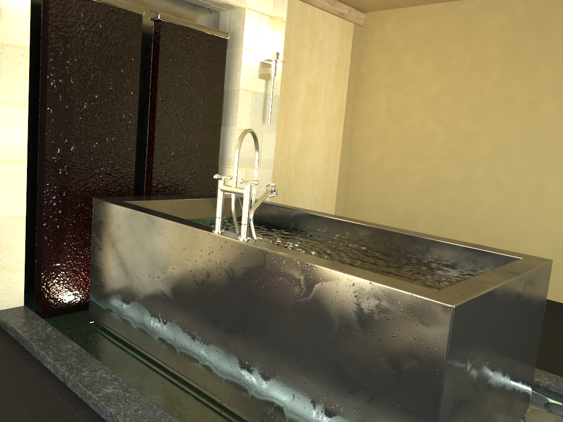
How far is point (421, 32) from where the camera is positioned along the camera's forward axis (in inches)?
196

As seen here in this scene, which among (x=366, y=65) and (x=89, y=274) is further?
(x=366, y=65)

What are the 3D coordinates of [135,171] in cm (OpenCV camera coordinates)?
(-108, -24, 359)

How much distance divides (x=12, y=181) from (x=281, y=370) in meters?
1.88

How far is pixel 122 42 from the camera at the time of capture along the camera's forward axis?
3066 mm

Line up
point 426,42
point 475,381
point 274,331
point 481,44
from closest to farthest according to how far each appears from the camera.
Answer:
1. point 475,381
2. point 274,331
3. point 481,44
4. point 426,42

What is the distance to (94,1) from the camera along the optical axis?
9.52 feet

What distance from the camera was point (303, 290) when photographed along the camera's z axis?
69.0 inches

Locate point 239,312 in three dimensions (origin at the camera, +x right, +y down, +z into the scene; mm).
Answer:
(-169, 445, 1985)

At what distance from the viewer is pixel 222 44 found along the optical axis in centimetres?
365

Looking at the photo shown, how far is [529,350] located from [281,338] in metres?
1.11

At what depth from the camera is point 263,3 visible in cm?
386

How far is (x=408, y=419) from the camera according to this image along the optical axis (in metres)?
1.49

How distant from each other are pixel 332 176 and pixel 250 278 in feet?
11.9

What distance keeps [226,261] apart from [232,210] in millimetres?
218

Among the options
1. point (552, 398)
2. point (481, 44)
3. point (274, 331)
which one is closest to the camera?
point (274, 331)

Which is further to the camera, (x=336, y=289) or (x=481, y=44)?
(x=481, y=44)

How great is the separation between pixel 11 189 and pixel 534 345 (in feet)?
9.06

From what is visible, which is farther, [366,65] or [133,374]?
[366,65]

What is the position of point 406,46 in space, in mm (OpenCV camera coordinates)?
(1308, -1644, 5096)

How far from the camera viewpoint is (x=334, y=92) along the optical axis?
5.24 m

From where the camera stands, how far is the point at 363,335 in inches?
62.5

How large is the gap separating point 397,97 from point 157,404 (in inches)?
163
